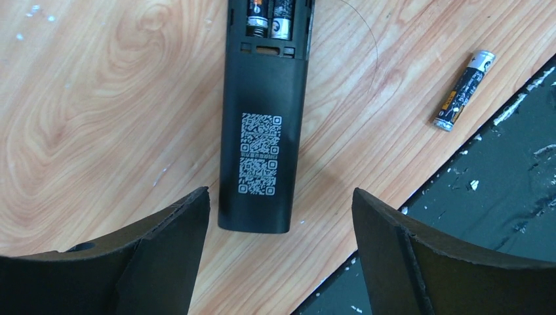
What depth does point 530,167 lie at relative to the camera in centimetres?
16.1

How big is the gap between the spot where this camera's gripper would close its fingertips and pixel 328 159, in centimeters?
3.3

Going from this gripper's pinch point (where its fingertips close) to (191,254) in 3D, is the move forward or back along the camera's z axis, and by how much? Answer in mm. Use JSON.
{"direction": "back", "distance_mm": 30}

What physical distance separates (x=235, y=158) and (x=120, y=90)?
69 millimetres

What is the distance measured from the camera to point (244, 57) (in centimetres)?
13.0

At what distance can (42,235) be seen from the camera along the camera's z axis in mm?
162

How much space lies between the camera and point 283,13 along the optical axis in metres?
0.13

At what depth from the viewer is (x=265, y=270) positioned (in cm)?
17.4

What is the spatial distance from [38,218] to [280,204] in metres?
0.14

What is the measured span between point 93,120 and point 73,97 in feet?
0.05

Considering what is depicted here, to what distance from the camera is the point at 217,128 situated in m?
0.15

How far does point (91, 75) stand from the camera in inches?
5.54

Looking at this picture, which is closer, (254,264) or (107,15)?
(107,15)

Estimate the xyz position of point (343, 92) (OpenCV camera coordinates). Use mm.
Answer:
(32, -35, 149)

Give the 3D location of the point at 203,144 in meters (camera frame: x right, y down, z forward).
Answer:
(-0.043, -0.008, 0.152)

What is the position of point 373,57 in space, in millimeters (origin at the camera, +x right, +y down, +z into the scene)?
(46, -53, 145)

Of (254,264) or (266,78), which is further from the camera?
(254,264)

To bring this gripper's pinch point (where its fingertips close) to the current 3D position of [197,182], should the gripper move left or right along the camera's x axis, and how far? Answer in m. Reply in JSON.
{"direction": "left", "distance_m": 0.046}

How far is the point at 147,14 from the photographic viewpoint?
0.14 m

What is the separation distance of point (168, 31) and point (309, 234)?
133mm

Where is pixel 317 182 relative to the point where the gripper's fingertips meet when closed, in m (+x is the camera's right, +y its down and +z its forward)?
(0.021, -0.005, 0.011)

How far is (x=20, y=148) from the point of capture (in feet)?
0.49

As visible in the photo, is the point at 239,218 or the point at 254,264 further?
the point at 254,264

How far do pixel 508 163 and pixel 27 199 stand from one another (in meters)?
0.27

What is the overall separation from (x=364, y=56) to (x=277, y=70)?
4.7cm
